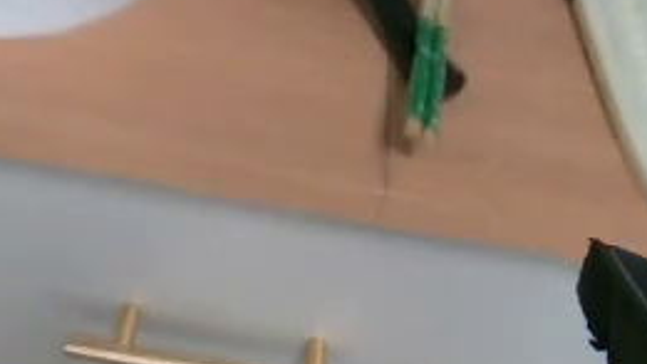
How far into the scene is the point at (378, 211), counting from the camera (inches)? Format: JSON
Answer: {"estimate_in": 11.3}
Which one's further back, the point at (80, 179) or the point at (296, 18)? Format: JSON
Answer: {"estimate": "point at (296, 18)"}
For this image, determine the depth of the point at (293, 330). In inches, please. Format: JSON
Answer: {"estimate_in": 13.4}
